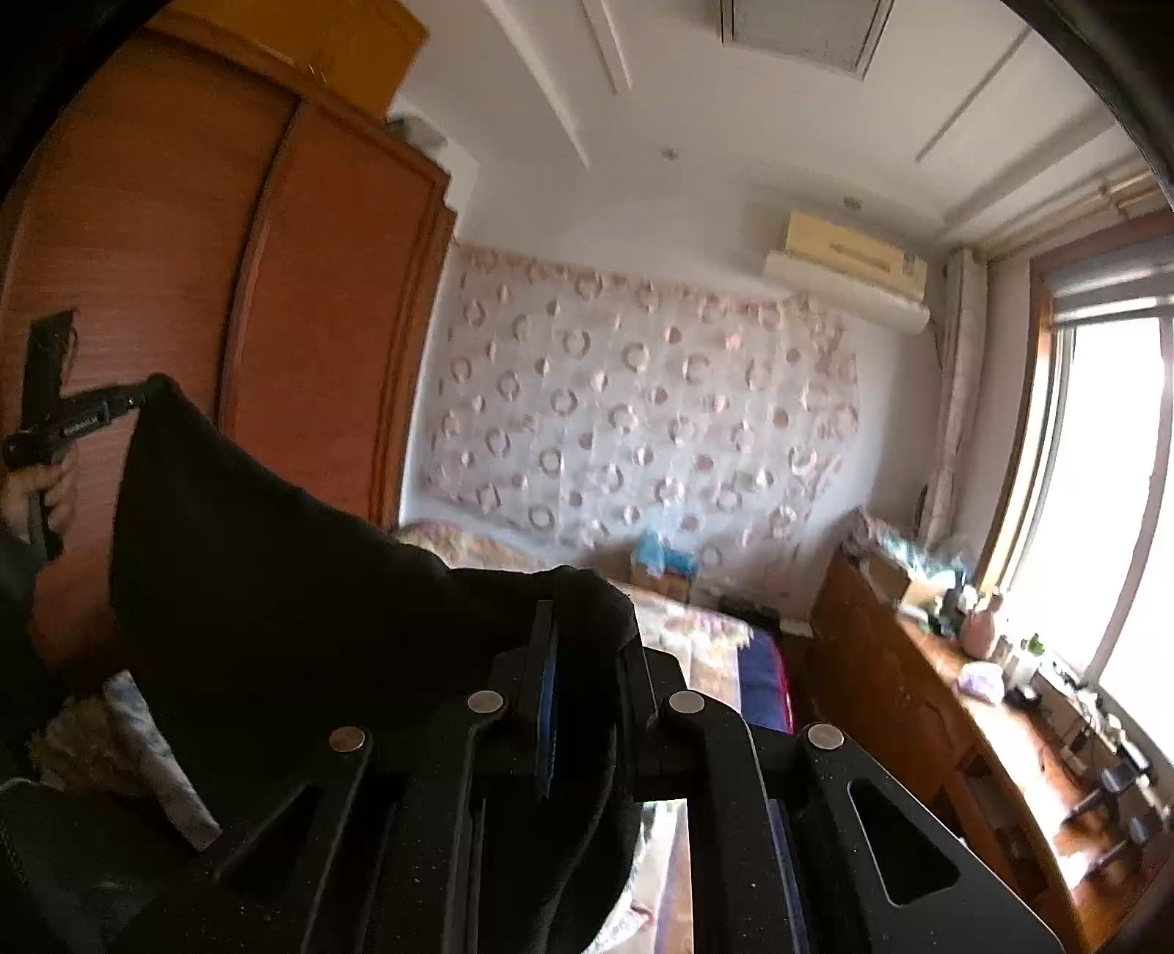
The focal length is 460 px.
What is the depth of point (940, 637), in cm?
121.0
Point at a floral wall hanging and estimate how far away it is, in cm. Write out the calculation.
Position in the image: (632, 397)
Opposite edges: (618, 546), (661, 282)
Apparent size = √((661 − 618)² + (546 − 282)²) = 267 px
Actual size ≈ 140.2 cm
Distance = focal length × actual size ÷ apparent size = 460 × 140.2 ÷ 267 = 241.5 cm
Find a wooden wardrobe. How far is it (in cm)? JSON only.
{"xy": [221, 294], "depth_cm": 68.5}
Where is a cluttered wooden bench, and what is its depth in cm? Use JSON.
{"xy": [918, 698], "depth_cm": 109.5}
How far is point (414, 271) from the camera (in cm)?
131.4
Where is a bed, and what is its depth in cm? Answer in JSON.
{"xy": [698, 624], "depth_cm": 149.7}
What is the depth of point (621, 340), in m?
2.220
